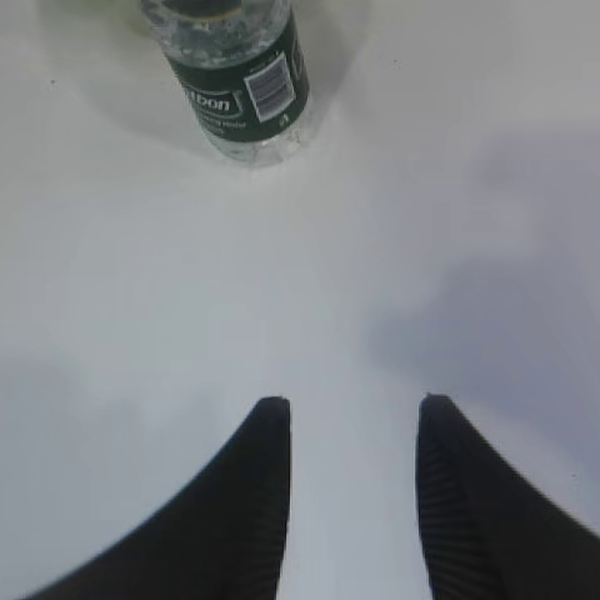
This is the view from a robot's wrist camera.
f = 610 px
| fingertip-to-bottle at pixel (234, 53) displacement | Left: 5 cm, up: 7 cm, forward: 16 cm. |
